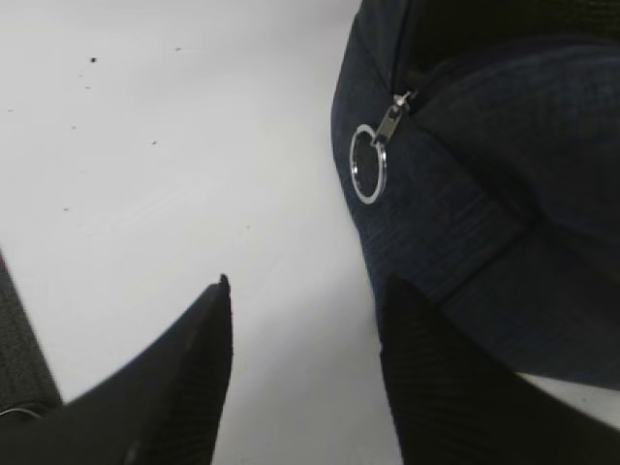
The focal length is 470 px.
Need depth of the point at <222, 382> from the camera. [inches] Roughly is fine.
4

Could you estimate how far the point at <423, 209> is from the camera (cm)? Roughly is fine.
17

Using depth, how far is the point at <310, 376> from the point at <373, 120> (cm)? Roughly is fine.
11

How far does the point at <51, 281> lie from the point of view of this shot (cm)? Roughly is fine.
21

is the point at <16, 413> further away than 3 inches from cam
yes

